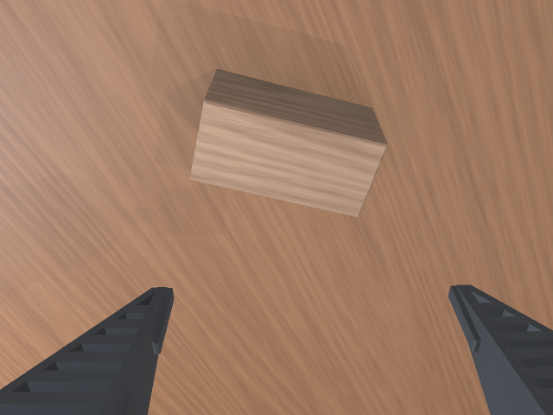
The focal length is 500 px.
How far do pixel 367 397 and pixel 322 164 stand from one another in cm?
26.6

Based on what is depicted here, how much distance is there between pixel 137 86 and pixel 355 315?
0.754ft

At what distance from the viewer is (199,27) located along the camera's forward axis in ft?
0.902

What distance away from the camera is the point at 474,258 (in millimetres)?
355

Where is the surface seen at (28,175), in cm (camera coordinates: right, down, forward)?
(-16.2, -2.1, 32.6)

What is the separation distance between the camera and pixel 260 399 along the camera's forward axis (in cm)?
44.1

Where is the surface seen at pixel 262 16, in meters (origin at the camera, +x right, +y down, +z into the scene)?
(-0.008, -0.104, 0.271)

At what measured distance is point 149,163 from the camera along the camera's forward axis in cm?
32.0

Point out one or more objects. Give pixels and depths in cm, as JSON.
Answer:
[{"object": "block", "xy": [287, 143], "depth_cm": 25.2}]

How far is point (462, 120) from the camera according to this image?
30.1 cm

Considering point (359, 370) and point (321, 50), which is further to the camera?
point (359, 370)

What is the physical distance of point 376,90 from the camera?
0.957 feet

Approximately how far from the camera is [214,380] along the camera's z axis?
428 mm

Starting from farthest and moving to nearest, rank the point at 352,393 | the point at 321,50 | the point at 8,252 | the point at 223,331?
1. the point at 352,393
2. the point at 223,331
3. the point at 8,252
4. the point at 321,50

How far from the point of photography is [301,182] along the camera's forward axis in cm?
26.3

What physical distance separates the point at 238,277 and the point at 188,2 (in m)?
0.192

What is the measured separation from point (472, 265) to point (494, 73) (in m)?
0.140
